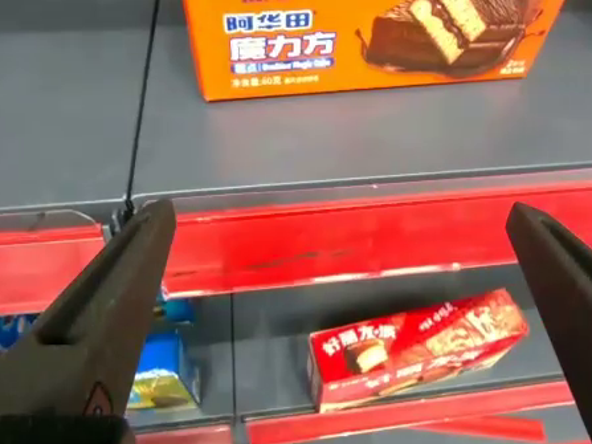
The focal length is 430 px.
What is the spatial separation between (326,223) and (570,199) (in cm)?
11.8

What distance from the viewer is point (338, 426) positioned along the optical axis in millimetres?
489

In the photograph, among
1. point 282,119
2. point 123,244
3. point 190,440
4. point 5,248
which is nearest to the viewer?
point 123,244

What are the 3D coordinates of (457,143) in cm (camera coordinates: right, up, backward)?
(7.8, 3.8, -20.5)

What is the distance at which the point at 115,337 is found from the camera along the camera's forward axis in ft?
0.278

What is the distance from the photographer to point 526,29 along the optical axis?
0.696ft

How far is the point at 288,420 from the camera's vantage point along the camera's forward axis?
0.492m

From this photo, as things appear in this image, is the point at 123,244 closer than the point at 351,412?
Yes

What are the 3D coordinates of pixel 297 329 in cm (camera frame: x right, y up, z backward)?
(0.3, -13.6, -54.7)

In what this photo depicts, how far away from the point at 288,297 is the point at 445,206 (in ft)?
1.318

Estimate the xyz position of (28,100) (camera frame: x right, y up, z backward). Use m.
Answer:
(-0.135, 0.062, -0.224)

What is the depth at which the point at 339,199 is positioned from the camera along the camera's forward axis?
0.191 metres

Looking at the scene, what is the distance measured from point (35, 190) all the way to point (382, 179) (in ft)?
0.497

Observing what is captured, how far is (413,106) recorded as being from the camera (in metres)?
0.221

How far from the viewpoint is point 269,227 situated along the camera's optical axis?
190 millimetres

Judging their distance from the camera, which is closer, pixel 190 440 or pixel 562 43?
pixel 562 43

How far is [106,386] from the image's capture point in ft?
0.266

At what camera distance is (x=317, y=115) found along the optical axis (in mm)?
217

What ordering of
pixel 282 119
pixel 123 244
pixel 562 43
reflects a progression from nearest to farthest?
pixel 123 244, pixel 282 119, pixel 562 43

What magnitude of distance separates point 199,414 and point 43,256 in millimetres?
366

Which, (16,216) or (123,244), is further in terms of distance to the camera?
(16,216)

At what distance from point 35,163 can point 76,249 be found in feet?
0.155

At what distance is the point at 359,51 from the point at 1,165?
174mm
